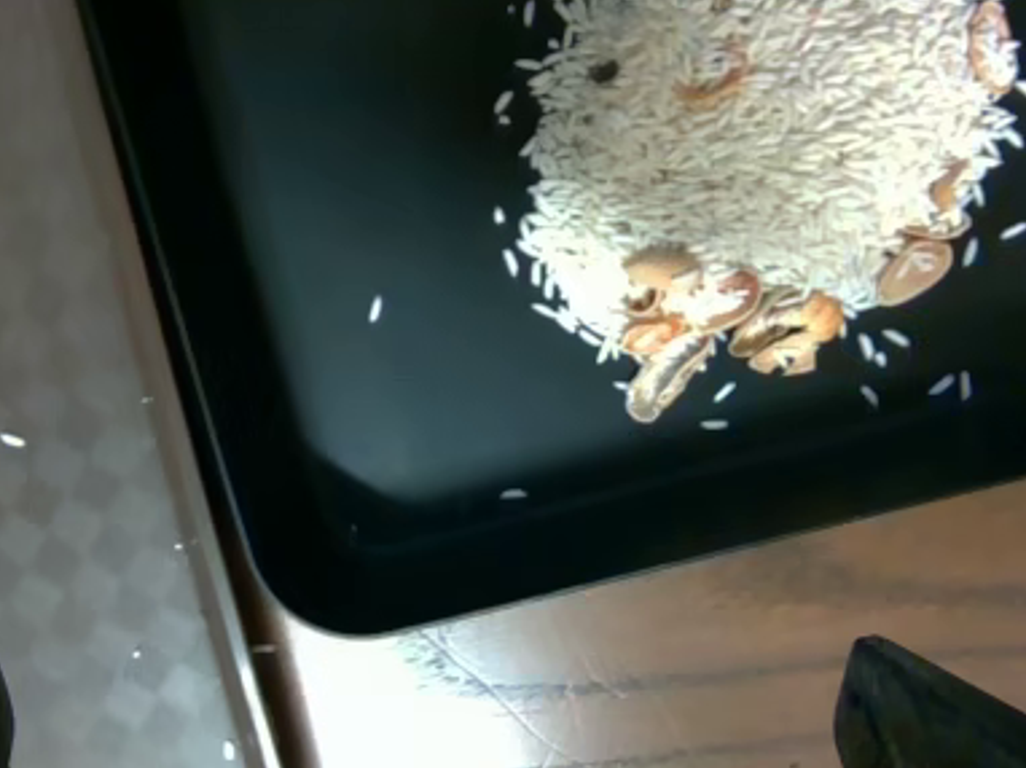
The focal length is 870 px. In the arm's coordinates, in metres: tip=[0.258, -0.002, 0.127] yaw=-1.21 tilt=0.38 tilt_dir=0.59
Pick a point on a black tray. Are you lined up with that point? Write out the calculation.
Black tray: at (310, 44)
Spot straight below the gripper: (454, 502)
Gap right in the picture ≈ -0.038 m
Gap up in the picture ≈ 0.119 m
Picture right, in the arm's axes = (cos(yaw), sin(yaw)) = (cos(-1.21), sin(-1.21)) = (0.353, -0.936)
Picture up, in the arm's axes = (-sin(yaw), cos(yaw)) = (0.936, 0.353)
Move = gap right × picture right + gap up × picture up = -0.038 × (0.353, -0.936) + 0.119 × (0.936, 0.353) = (0.098, 0.078) m
New position = tip + move = (0.258, -0.002) + (0.098, 0.078) = (0.356, 0.076) m
Distance to move = √(0.098² + 0.078²) = 0.125 m
Lined up (within 0.02 m)? 0.125 ≥ 0.02, so no
